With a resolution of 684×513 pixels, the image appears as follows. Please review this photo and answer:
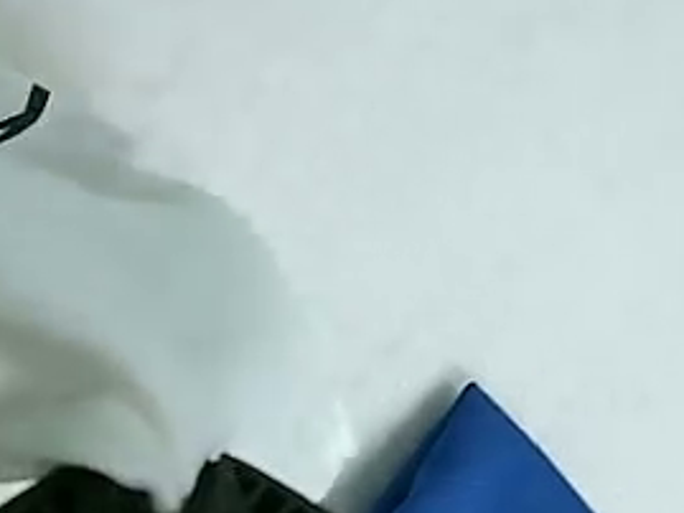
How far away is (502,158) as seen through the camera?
360 mm

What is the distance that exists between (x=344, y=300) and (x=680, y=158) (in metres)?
0.126

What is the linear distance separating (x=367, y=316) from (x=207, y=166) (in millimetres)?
64

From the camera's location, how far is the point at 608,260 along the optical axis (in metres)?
0.371

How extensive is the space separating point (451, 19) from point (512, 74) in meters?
0.026

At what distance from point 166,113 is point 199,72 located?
0.015 metres

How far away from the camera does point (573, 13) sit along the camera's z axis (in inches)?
14.69

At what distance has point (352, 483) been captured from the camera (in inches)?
13.04

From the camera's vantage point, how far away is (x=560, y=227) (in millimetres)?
366

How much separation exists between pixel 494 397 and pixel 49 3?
173 millimetres

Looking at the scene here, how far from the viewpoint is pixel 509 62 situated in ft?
1.192

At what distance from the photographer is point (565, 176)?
36.8cm

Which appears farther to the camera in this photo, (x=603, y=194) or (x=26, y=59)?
(x=603, y=194)

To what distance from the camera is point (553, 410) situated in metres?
0.360

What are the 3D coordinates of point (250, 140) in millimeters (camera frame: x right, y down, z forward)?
(-26, -33, 330)

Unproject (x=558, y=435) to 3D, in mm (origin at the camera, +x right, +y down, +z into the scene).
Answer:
(67, 56, 359)

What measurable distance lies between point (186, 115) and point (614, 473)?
174mm

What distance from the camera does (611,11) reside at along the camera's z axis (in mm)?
378

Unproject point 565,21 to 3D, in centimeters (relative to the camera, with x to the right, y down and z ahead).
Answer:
(6.9, -7.3, 37.2)
